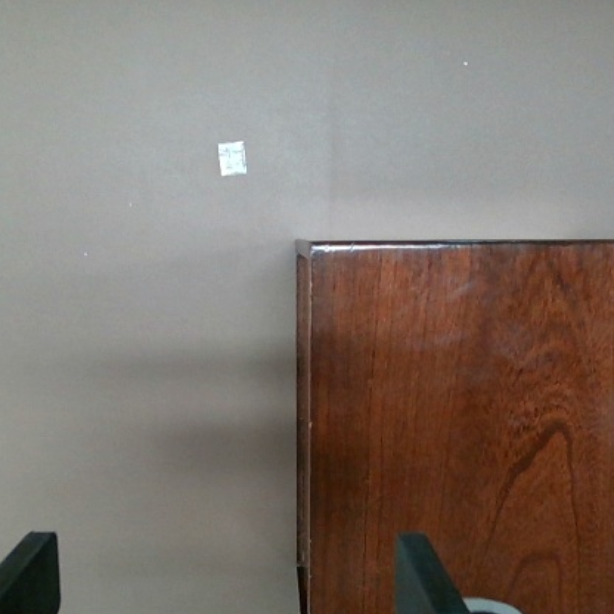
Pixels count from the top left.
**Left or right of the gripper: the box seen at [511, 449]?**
right

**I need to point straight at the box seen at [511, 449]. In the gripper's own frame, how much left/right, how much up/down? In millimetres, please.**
right by 166, down by 26

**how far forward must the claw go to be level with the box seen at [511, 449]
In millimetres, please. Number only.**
195

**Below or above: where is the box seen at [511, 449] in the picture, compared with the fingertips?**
above

